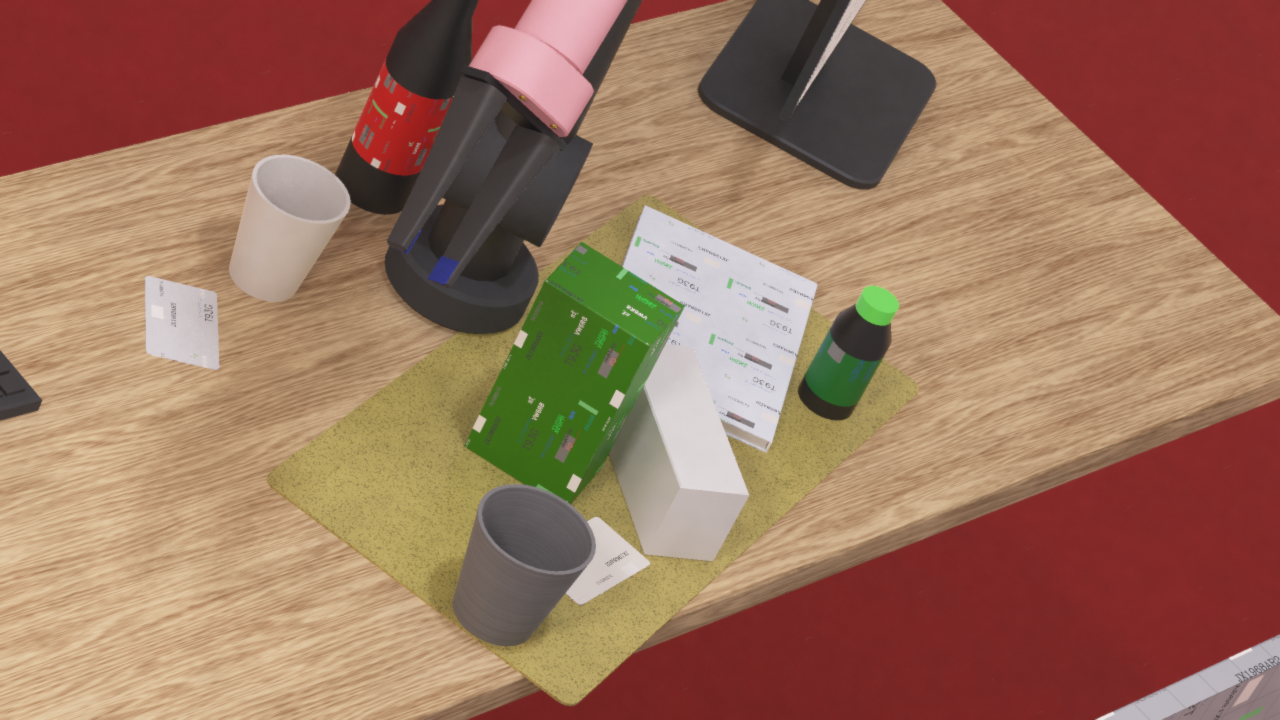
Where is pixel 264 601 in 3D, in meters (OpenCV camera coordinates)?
(-0.252, 0.162, 2.873)

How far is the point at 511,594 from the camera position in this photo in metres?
2.886

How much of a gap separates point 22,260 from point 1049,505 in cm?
171.5

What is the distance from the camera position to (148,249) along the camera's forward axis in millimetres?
3106

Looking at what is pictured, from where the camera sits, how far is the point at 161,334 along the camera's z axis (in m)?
3.039

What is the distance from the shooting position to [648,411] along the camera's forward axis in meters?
3.078

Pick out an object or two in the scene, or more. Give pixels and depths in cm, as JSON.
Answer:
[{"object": "cup", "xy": [285, 225], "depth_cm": 305.9}, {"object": "bottle", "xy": [849, 355], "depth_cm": 322.8}]

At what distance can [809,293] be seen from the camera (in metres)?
3.361

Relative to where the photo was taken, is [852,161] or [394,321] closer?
[394,321]

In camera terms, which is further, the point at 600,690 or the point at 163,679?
the point at 600,690

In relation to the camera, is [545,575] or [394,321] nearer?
[545,575]

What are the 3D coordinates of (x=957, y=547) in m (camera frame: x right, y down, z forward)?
(0.325, 0.192, 4.389)

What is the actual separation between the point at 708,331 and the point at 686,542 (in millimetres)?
261

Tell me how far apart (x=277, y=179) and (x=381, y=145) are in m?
0.121

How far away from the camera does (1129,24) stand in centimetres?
532.6

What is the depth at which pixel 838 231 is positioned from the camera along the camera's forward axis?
3.466 meters

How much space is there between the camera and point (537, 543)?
294.8cm

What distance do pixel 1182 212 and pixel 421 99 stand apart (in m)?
2.030
